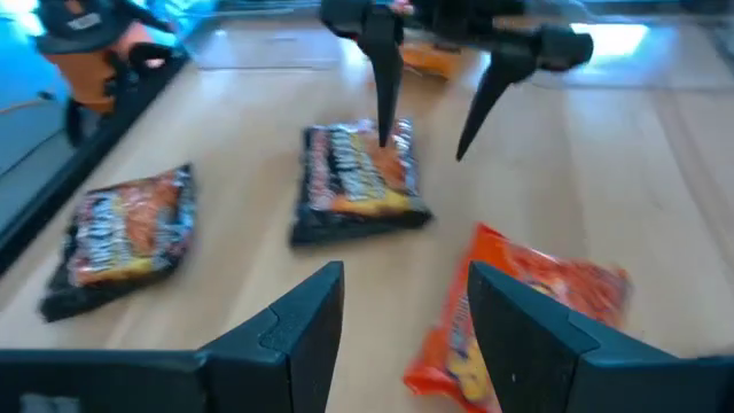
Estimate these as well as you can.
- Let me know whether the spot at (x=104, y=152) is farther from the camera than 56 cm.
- No.
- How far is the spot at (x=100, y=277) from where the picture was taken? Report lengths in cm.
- About 31.1 cm.
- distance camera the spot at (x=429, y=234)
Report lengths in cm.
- About 33.7 cm.
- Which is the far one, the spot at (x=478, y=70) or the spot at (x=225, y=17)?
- The spot at (x=225, y=17).
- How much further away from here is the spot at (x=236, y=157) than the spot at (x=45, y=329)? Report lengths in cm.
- About 10.2 cm.
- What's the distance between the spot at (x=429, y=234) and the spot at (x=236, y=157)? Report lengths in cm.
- About 23.9 cm.
